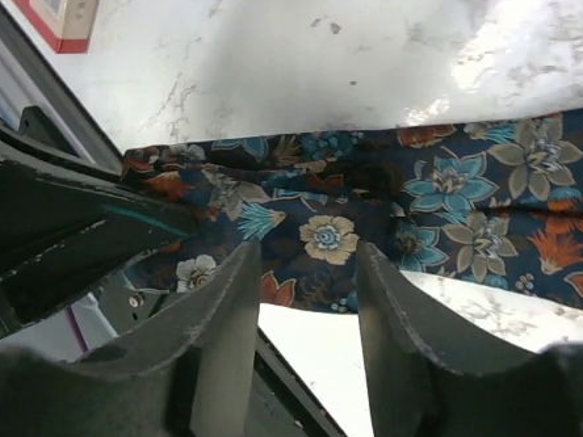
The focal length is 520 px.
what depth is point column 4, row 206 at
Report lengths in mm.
I'd say 189mm.

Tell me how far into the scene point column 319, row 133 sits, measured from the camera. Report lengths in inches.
It's about 10.0in away.

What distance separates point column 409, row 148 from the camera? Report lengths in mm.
It's about 228mm away.

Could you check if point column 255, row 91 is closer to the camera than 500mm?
Yep

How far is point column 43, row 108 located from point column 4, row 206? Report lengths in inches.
Around 10.6in, point to point.

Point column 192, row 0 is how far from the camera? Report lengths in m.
The camera is 0.290m from point column 192, row 0.

